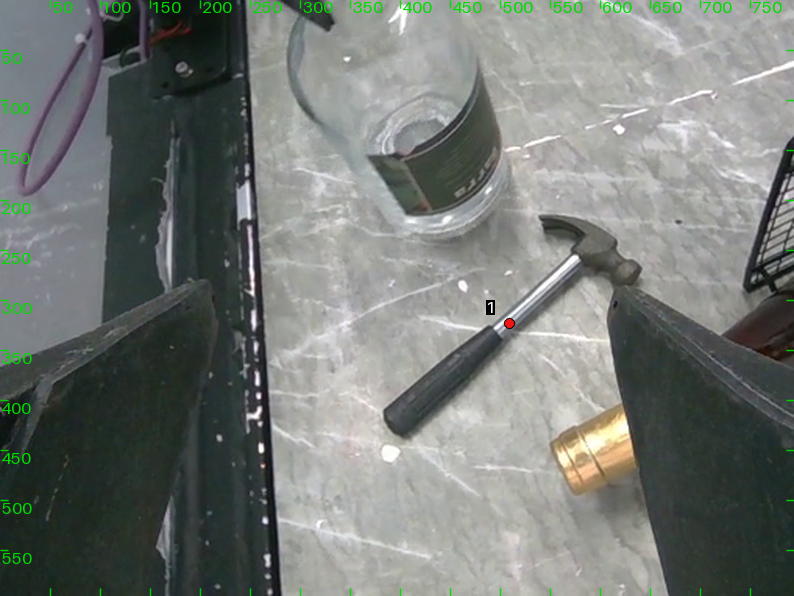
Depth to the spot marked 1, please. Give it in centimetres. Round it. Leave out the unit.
39

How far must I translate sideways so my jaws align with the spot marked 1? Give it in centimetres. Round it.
right 5

